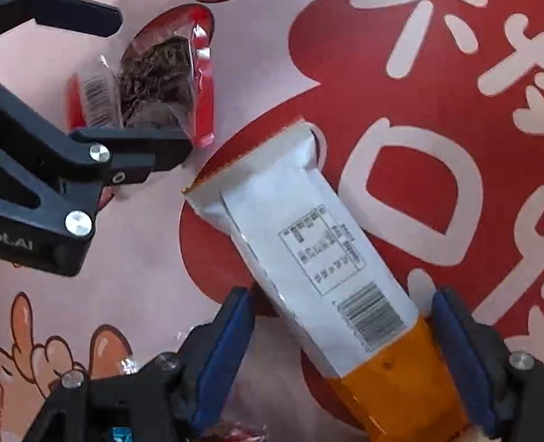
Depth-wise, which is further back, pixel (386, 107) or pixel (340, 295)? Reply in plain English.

That would be pixel (386, 107).

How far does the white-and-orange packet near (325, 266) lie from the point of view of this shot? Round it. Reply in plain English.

Maybe 11 centimetres.

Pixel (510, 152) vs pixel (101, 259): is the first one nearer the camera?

Yes

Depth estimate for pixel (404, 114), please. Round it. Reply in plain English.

Estimated at 13 centimetres.

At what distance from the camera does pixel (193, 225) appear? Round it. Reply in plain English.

It's about 14 centimetres away.

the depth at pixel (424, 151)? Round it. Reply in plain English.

Around 12 centimetres.

